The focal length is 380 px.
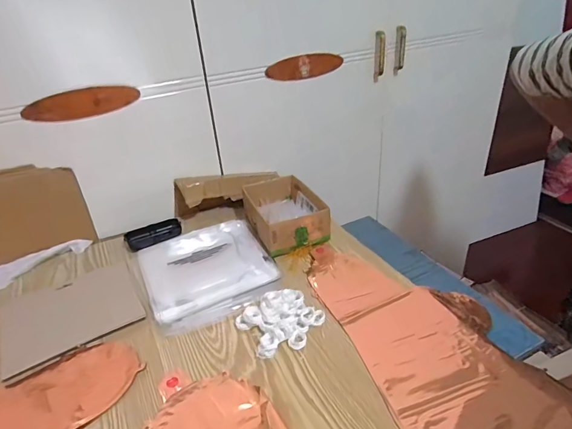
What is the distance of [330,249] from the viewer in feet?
2.366

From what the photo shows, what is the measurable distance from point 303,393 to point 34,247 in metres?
0.638

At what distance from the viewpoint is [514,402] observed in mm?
496

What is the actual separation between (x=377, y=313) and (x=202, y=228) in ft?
1.363

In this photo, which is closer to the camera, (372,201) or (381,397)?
(381,397)

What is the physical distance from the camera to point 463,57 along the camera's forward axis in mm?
1481

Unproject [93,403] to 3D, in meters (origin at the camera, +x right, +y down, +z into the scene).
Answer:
(-0.240, 0.236, 0.478)

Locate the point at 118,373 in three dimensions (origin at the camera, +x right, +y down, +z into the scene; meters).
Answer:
(-0.225, 0.214, 0.515)

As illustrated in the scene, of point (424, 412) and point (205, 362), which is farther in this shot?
point (205, 362)

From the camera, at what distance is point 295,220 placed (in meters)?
0.698

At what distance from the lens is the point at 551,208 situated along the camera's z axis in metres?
2.415

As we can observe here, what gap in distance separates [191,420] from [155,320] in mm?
187

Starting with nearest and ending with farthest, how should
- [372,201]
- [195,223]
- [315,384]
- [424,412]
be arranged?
[424,412], [315,384], [195,223], [372,201]

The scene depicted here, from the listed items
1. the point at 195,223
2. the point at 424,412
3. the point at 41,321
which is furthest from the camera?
the point at 195,223

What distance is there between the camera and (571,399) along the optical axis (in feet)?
1.479

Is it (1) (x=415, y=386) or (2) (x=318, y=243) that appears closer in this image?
(1) (x=415, y=386)

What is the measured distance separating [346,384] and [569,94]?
0.639 m

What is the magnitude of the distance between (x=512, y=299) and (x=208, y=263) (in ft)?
2.364

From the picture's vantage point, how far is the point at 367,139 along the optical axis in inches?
43.56

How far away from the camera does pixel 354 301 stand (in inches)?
23.65

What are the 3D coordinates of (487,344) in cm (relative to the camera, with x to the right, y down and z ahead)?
(27.4, 17.7, 52.1)

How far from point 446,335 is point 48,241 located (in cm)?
76.9

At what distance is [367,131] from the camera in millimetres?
1097
